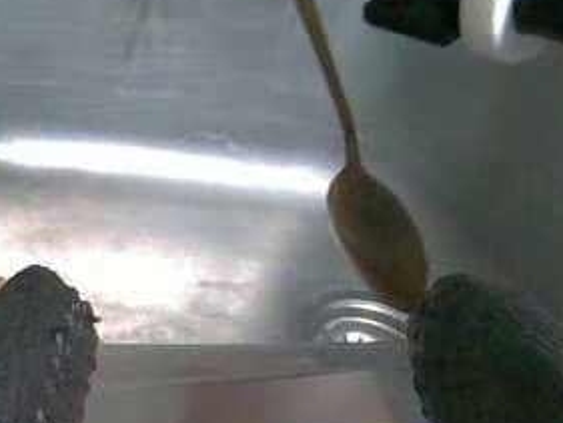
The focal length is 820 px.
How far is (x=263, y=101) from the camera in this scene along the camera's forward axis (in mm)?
524

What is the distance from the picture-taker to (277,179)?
554 mm

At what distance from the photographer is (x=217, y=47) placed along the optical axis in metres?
0.491

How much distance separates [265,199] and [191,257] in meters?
0.083

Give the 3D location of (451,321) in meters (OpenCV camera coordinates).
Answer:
(0.020, 0.013, 0.097)

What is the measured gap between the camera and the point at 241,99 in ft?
1.703

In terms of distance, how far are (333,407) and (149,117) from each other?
383 mm

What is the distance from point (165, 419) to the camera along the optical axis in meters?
0.125

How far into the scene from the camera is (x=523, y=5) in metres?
0.205

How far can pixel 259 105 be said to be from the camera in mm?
525

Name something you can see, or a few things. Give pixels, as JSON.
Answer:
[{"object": "spoon", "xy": [379, 235]}]

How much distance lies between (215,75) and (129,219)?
0.104m

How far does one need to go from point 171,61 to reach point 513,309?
416mm

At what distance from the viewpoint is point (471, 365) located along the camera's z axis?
0.089 m

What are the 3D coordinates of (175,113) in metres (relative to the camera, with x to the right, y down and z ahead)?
(-0.067, -0.061, 0.506)
